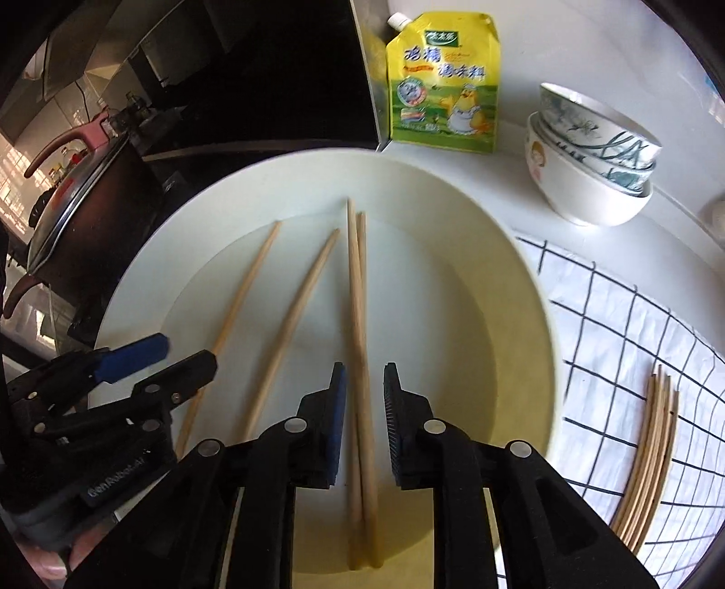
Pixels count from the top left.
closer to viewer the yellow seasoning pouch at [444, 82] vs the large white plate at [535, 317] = the large white plate
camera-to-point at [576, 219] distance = 19.9 centimeters
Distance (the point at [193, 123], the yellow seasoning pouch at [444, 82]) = 43.1 centimeters
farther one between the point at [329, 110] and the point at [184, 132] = the point at [184, 132]
